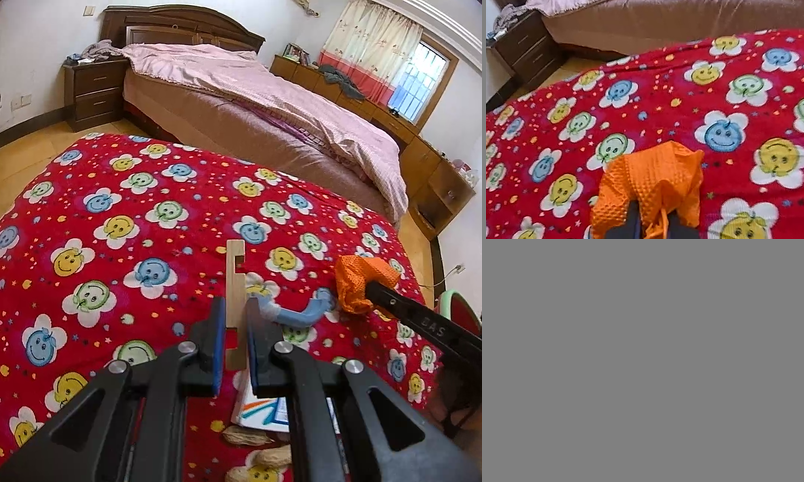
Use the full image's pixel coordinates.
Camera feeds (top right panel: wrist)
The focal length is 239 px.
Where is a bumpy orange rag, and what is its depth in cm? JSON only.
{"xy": [653, 180], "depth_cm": 11.1}
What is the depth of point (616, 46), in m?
1.19
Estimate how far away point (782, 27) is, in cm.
54.8
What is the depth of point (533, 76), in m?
1.60
